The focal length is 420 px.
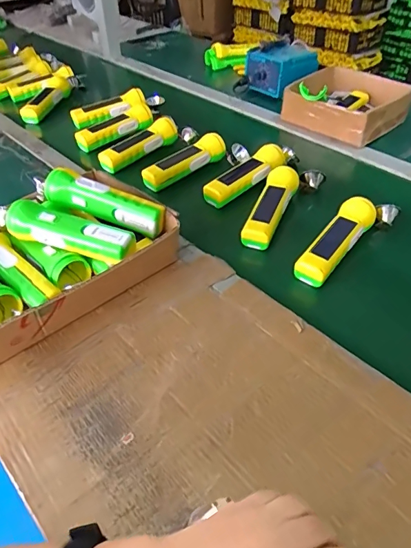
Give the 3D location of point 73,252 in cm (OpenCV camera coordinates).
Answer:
(-16.4, -2.7, 51.5)

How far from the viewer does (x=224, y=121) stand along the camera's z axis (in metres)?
0.997

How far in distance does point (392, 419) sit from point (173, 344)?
24.1 centimetres

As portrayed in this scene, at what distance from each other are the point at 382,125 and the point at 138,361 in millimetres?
672

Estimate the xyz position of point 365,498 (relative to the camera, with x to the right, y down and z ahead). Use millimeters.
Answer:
(139, 195, 361)

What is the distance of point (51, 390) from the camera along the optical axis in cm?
44.2

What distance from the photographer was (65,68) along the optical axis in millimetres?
1021

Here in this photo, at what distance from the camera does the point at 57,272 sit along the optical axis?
0.508 meters

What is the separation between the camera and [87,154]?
860mm

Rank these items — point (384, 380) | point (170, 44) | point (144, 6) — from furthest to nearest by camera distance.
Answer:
1. point (144, 6)
2. point (170, 44)
3. point (384, 380)

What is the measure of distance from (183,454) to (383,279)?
25.51 inches

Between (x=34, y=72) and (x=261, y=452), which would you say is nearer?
(x=261, y=452)

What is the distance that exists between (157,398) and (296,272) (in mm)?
250

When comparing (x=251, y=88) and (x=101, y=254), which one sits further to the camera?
(x=251, y=88)

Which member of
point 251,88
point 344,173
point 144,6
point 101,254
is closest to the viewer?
point 101,254

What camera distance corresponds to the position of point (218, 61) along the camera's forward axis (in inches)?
44.46

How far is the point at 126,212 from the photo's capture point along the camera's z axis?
0.543 metres

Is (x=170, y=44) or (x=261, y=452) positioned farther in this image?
(x=170, y=44)

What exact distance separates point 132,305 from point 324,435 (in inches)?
10.60

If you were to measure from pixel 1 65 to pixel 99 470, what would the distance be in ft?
3.828

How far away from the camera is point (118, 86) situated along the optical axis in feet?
4.156

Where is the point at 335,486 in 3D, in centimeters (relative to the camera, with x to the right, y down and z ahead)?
(11.6, 18.8, 36.9)

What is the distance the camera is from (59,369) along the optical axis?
0.461 m
